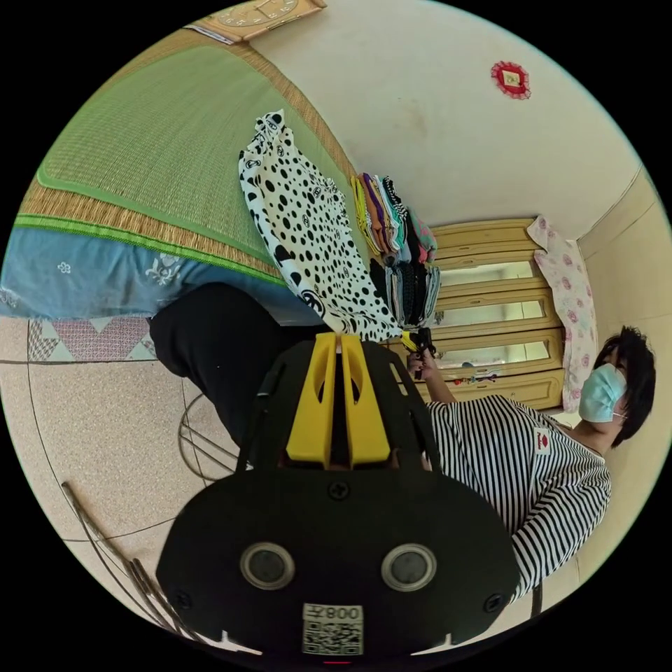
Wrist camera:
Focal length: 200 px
Farther one, pixel (216,292) or pixel (423,220)?
pixel (423,220)
Check whether pixel (368,453) lies at a greater depth than pixel (222,436). Yes or no?
no
How far is pixel (221,201) from me, looking through this camera?
232mm
What is the depth value of pixel (194,220)?
194mm
Depth of pixel (222,263) from the viewer?
238mm
Let me check the distance from pixel (368,453) to pixel (194,220).
316mm
